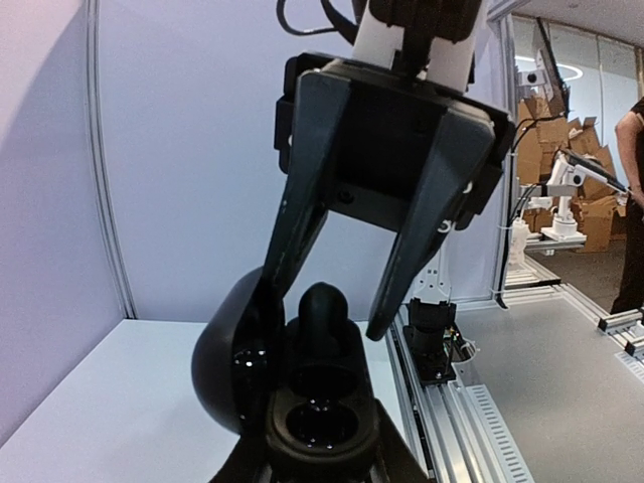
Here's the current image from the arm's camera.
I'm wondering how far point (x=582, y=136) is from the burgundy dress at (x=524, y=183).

no burgundy dress in this image

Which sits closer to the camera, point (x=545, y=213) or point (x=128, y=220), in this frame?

point (x=128, y=220)

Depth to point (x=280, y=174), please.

765mm

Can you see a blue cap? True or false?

false

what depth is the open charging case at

67mm

